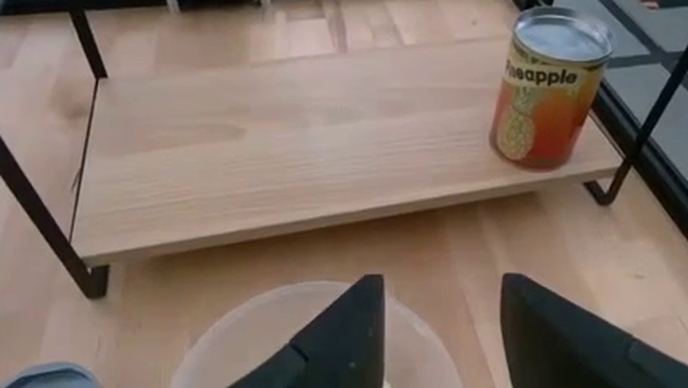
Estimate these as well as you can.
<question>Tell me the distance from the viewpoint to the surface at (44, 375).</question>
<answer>30.9 centimeters.</answer>
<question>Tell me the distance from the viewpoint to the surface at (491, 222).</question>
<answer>41.4 centimeters.</answer>
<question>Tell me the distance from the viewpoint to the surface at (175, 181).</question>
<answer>39.2 centimeters.</answer>
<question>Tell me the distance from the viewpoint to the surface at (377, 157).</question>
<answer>40.3 centimeters.</answer>
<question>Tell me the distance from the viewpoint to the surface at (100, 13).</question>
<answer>65.0 centimeters.</answer>
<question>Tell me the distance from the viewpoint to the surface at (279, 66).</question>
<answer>48.7 centimeters.</answer>
